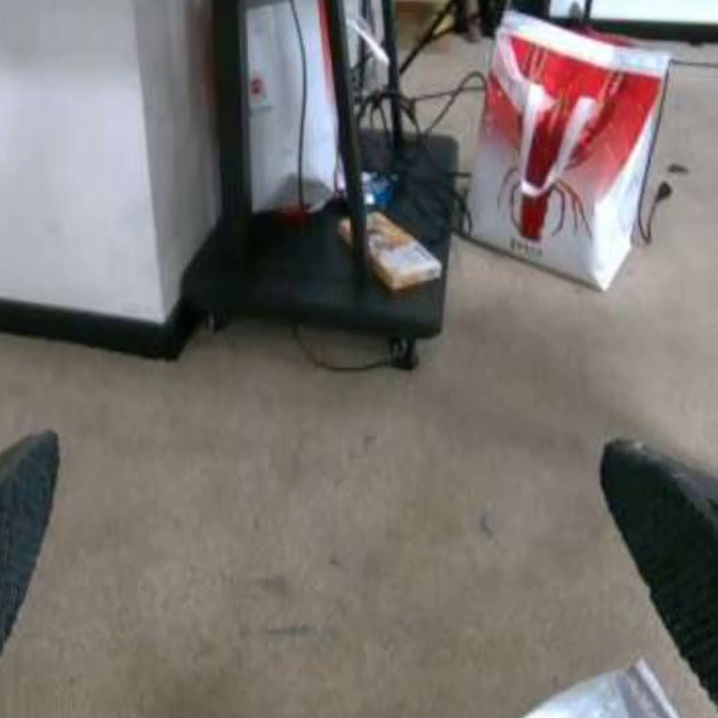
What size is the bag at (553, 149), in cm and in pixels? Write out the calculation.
Physical span ≈ 28.9 cm
Opposite edges: (478, 135), (645, 168)
Span in pixels = sqrt((645 - 478)^2 + (168 - 135)^2) = 170 px
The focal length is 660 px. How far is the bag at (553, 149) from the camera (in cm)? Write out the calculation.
Distance from the camera = focal length * physical span / span in pixels = 660 * 28.9 / 170 = 112.2 cm
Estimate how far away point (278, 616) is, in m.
0.726
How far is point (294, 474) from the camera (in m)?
0.878
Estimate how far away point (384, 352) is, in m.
1.068
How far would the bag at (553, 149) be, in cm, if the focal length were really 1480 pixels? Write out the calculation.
Distance from the camera = focal length * physical span / span in pixels = 1480 * 28.9 / 170 = 251.6 cm
